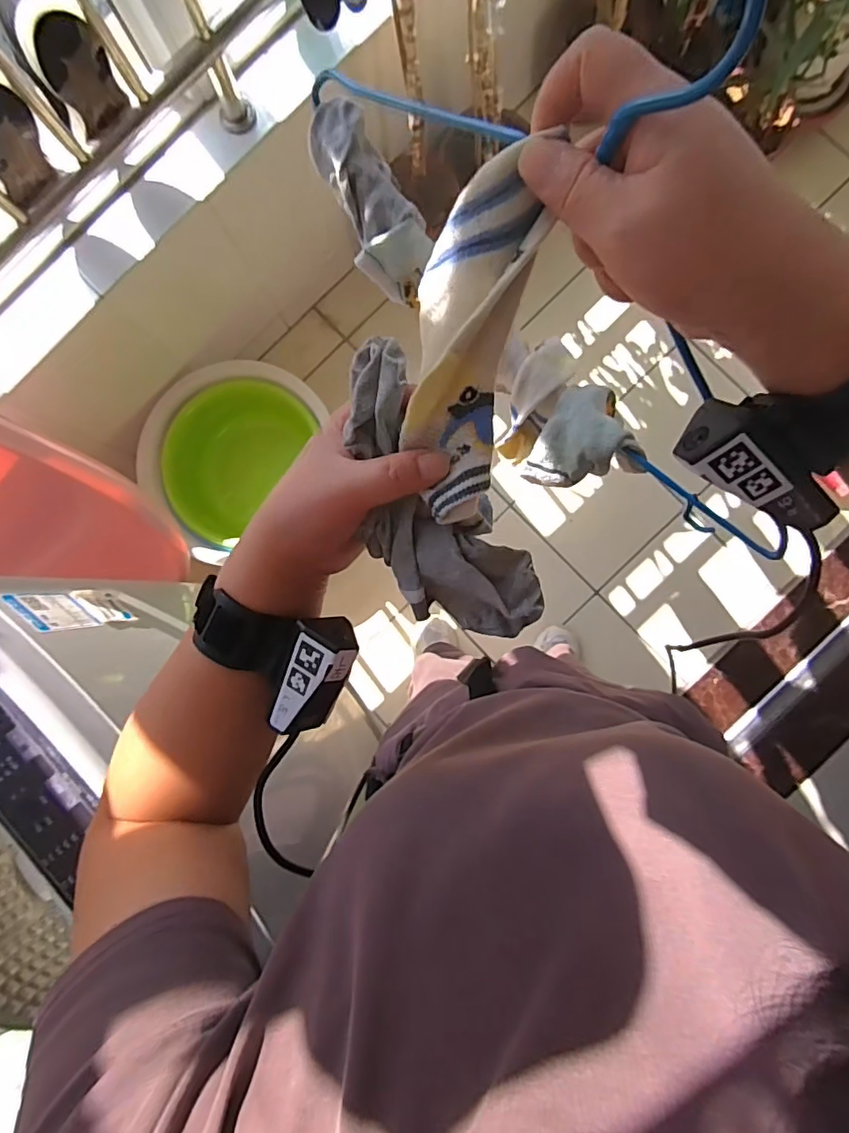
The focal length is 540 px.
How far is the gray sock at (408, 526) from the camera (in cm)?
28.7
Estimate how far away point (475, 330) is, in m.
0.239
